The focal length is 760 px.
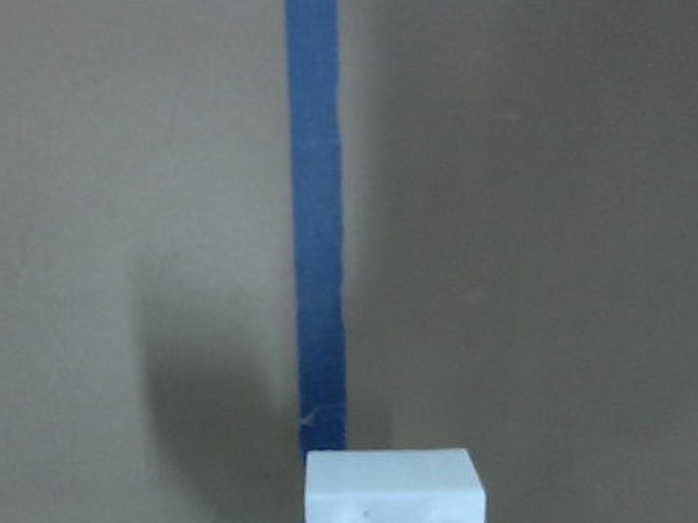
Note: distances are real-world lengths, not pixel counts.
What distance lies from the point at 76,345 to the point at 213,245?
4.1 centimetres

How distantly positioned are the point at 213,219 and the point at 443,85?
0.059m

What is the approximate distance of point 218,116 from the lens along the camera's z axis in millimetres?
171

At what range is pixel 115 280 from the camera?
0.176 metres

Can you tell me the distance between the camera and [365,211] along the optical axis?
172 millimetres

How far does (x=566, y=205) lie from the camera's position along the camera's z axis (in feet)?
0.564

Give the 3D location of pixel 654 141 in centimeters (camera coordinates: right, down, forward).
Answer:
(6.7, -2.6, 17.1)

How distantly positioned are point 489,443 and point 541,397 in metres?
0.017

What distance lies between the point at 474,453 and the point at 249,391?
0.184ft

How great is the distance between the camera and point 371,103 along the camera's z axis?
0.553ft

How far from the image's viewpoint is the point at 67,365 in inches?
7.02

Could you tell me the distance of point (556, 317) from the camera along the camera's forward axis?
0.175 meters

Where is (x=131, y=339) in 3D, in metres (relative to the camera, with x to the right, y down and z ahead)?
(-0.052, 0.018, 0.178)

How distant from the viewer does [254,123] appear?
0.170m

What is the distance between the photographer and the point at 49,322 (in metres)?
0.177

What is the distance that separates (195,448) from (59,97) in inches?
3.43

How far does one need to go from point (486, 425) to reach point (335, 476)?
0.052 m

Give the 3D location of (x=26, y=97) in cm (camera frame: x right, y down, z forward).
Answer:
(-7.2, -3.7, 17.0)
